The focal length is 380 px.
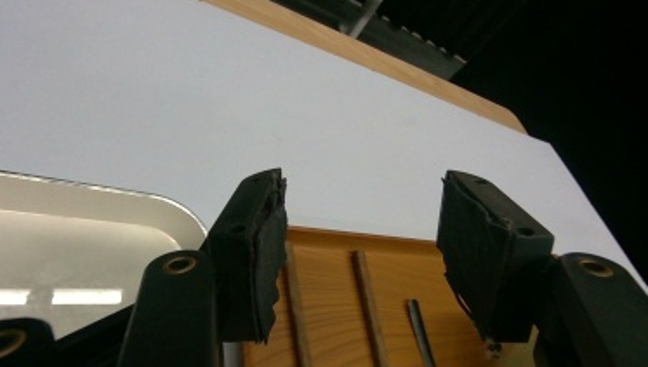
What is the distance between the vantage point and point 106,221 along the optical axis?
0.180 m

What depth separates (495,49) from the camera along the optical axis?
1.456 meters

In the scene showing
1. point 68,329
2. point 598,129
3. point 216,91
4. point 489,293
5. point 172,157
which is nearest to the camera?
point 489,293

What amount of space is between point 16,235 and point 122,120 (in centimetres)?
8.6

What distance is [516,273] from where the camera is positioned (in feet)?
0.243

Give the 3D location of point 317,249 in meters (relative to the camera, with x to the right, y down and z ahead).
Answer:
(-0.004, 0.041, 0.236)

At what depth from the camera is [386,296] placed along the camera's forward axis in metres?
0.245

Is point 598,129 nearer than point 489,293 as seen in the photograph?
No

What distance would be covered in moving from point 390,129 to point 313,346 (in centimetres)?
24.0

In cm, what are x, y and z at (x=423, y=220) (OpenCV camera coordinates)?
(8.5, 3.1, 32.1)

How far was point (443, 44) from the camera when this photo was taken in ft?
8.065

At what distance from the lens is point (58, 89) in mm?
209

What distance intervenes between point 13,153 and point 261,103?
0.528ft

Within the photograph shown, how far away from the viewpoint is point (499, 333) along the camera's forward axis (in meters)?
0.079

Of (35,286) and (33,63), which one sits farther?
(33,63)

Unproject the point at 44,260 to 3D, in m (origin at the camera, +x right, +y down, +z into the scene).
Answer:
(-0.118, 0.032, 0.159)

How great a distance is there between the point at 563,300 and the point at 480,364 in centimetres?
22.6

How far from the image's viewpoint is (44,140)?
189 millimetres

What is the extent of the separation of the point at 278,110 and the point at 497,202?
0.238m

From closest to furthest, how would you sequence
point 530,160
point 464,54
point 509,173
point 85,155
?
1. point 85,155
2. point 509,173
3. point 530,160
4. point 464,54

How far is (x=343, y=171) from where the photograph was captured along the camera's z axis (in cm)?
30.0

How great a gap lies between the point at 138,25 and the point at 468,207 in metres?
0.276

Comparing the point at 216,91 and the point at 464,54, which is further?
the point at 464,54
